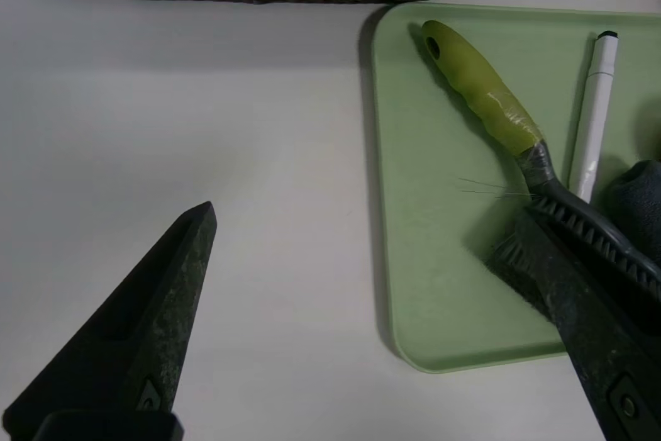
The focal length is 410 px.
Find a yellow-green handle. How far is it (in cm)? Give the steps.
Pixel: (469, 73)
Edges: (427, 21), (529, 148)
Size in the image = √((529 − 427)² + (148 − 21)²) = 163 px
True size ≈ 11.6 cm
Distance from the camera = focal length × true size ÷ size in the image = 410 × 11.6 ÷ 163 = 29.2 cm
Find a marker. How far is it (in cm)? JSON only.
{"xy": [600, 71], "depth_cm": 31.7}
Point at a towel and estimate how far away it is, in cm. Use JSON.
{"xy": [659, 214], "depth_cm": 29.0}
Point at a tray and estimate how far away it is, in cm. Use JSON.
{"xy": [463, 323], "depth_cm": 30.6}
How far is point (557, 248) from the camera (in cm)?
9.9
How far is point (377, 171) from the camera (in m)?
0.30
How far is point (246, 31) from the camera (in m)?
0.28
